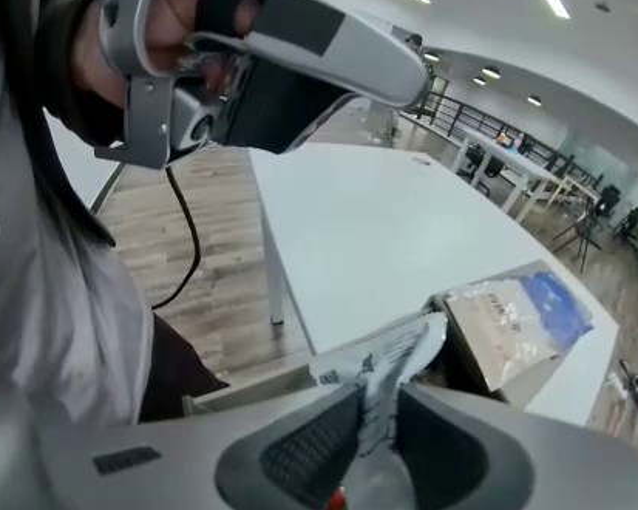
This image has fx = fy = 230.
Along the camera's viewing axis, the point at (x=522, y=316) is 16.3 cm out.
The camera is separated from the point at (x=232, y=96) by 13.0 cm.
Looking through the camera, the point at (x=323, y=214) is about 36.6 cm away.
